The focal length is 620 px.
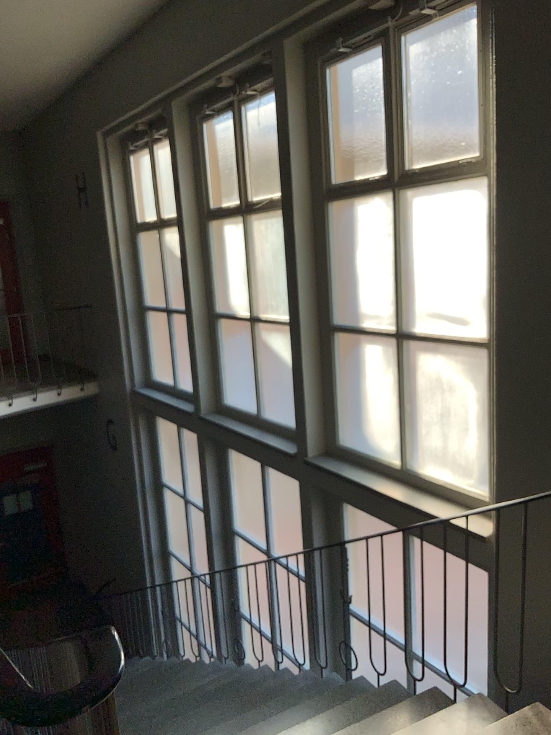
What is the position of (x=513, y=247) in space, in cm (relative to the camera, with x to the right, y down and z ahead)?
(99, -49, 258)

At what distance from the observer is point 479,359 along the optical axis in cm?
319

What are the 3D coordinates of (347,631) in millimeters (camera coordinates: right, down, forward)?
(509, 1918, 4453)

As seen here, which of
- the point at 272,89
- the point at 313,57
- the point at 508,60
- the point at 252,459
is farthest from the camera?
the point at 252,459

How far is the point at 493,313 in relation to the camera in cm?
270

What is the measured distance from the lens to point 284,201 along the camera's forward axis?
4051mm

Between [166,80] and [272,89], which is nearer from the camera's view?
[272,89]

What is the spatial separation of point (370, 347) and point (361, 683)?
6.70 feet

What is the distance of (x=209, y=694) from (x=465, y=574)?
6.62ft

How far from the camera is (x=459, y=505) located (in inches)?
131

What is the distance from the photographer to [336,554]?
4.44 metres

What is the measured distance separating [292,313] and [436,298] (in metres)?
1.09

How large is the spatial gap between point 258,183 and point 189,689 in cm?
381

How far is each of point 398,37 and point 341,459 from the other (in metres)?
2.55

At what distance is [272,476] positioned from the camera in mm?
4699

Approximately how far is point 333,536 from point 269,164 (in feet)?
9.32

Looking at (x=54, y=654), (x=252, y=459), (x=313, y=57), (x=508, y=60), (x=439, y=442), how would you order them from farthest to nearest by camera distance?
(x=252, y=459) → (x=313, y=57) → (x=439, y=442) → (x=54, y=654) → (x=508, y=60)

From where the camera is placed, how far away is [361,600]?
4289mm

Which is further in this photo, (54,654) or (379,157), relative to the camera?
(379,157)

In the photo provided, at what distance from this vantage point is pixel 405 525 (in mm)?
3551

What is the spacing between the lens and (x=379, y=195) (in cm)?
362

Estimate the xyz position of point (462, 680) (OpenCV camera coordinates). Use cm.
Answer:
(103, 176, 345)

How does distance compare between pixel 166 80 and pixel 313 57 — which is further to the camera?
pixel 166 80
